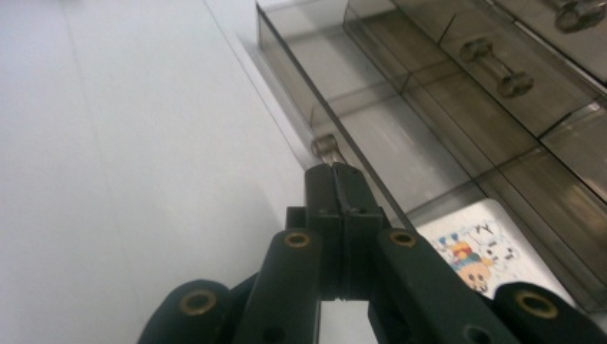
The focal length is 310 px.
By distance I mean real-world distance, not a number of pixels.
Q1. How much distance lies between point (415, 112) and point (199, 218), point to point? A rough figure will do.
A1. 0.14 m.

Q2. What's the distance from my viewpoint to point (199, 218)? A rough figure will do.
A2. 0.15 m.

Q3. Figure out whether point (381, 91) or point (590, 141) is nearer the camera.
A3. Point (590, 141).

